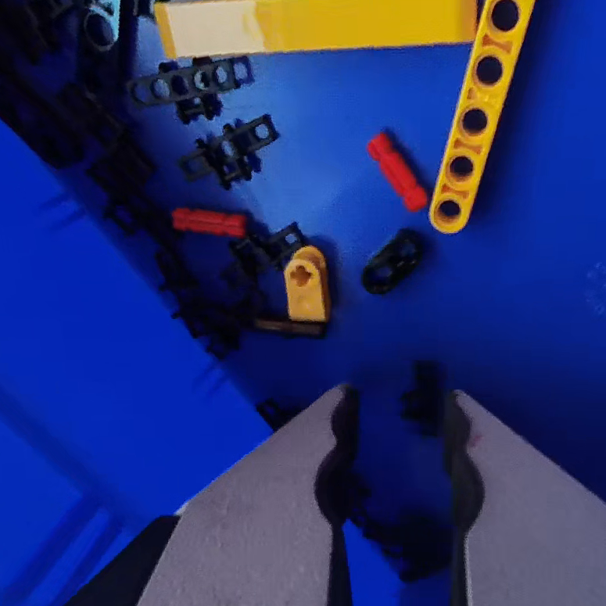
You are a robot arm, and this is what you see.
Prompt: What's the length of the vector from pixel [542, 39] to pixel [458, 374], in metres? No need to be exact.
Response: About 0.07 metres.

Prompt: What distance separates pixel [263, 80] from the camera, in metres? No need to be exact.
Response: About 0.14 metres.

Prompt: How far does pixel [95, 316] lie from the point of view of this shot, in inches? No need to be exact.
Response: About 5 inches.

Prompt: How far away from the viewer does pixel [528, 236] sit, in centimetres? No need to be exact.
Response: About 13 centimetres.

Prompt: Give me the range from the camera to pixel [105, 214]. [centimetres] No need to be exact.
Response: About 15 centimetres.

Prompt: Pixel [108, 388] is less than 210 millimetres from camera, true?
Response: Yep.

